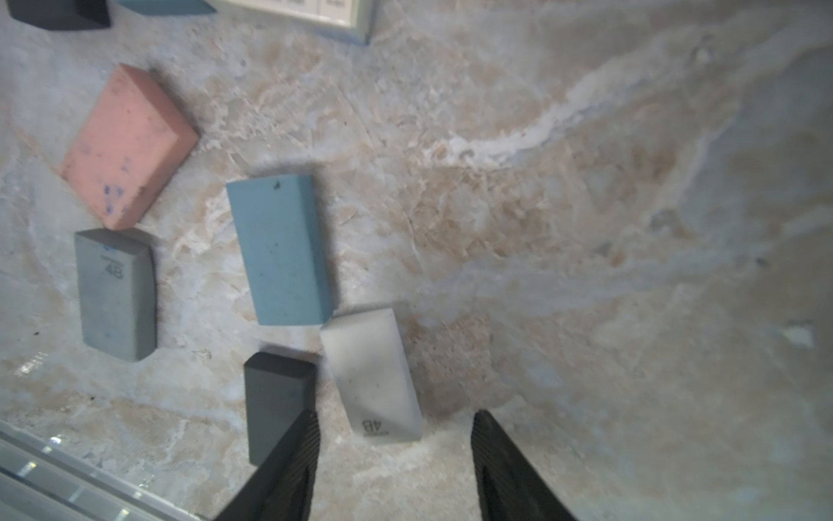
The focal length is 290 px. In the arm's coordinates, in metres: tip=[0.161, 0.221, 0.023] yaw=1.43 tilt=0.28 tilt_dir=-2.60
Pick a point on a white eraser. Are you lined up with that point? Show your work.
White eraser: at (360, 339)
Where the gripper would land: (401, 415)
Offset right in the picture: about -0.014 m
Offset up in the picture: about 0.025 m
Picture right, in the arm's axes = (cos(yaw), sin(yaw)) = (cos(1.43), sin(1.43)) = (0.140, 0.990)
Picture up, in the arm's axes = (-sin(yaw), cos(yaw)) = (-0.990, 0.140)
Move = offset right * picture right + offset up * picture up = -0.014 * (0.140, 0.990) + 0.025 * (-0.990, 0.140) = (-0.027, -0.010) m
Target = tip + move = (0.161, 0.221) + (-0.027, -0.010) = (0.134, 0.211) m
Length of the move = sqrt((-0.027)^2 + (-0.010)^2) = 0.029 m
Lined up (within 0.02 m)? 0.029 >= 0.02, so no
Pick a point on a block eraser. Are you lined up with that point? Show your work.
Block eraser: at (273, 203)
Where the gripper would land: (401, 415)
Offset right in the picture: about -0.038 m
Offset up in the picture: about 0.066 m
Picture right, in the arm's axes = (cos(yaw), sin(yaw)) = (cos(1.43), sin(1.43)) = (0.140, 0.990)
Picture up, in the arm's axes = (-sin(yaw), cos(yaw)) = (-0.990, 0.140)
Move = offset right * picture right + offset up * picture up = -0.038 * (0.140, 0.990) + 0.066 * (-0.990, 0.140) = (-0.071, -0.028) m
Target = tip + move = (0.161, 0.221) + (-0.071, -0.028) = (0.090, 0.193) m
Length of the move = sqrt((-0.071)^2 + (-0.028)^2) = 0.076 m
Lined up (within 0.02 m)? 0.076 >= 0.02, so no
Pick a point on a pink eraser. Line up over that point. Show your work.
Pink eraser: at (134, 143)
Where the gripper would land: (401, 415)
Offset right in the picture: about -0.082 m
Offset up in the picture: about 0.081 m
Picture right, in the arm's axes = (cos(yaw), sin(yaw)) = (cos(1.43), sin(1.43)) = (0.140, 0.990)
Picture up, in the arm's axes = (-sin(yaw), cos(yaw)) = (-0.990, 0.140)
Move = offset right * picture right + offset up * picture up = -0.082 * (0.140, 0.990) + 0.081 * (-0.990, 0.140) = (-0.092, -0.070) m
Target = tip + move = (0.161, 0.221) + (-0.092, -0.070) = (0.069, 0.151) m
Length of the move = sqrt((-0.092)^2 + (-0.070)^2) = 0.116 m
Lined up already (within 0.02 m)? 0.116 >= 0.02, so no
